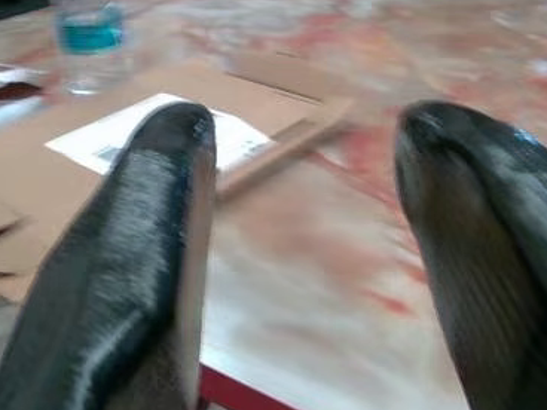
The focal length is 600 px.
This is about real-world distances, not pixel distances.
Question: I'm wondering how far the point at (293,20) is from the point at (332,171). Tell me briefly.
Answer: Roughly 0.343m in a straight line.

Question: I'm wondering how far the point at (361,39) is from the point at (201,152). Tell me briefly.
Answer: Roughly 0.531m in a straight line.

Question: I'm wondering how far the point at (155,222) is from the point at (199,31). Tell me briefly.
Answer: Roughly 0.582m in a straight line.

